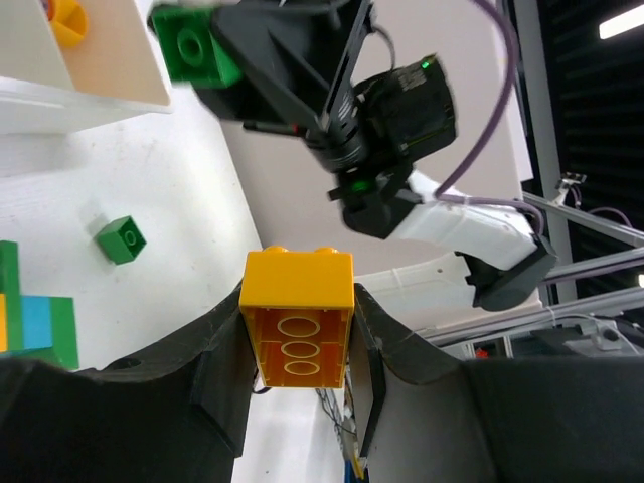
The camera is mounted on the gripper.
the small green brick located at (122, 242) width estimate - 3.5 centimetres.
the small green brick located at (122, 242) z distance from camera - 33.8 centimetres.
